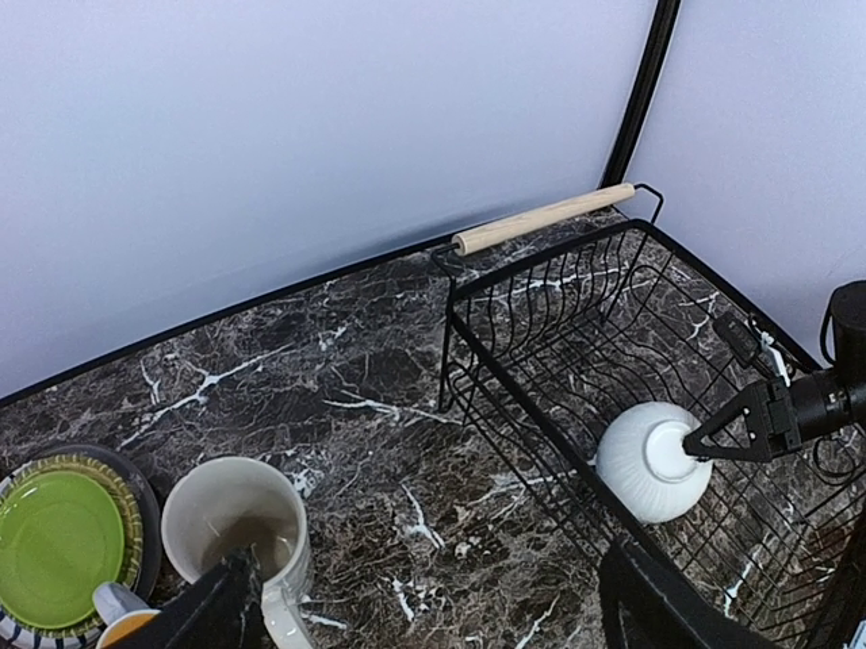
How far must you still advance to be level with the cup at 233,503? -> 15.9 centimeters
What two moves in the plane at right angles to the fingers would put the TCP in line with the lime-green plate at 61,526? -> 31.9 centimeters left, 19.3 centimeters down
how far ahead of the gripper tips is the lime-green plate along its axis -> 13.3 centimeters
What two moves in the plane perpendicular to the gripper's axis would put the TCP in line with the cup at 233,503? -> 13.9 centimeters left, 15.3 centimeters down
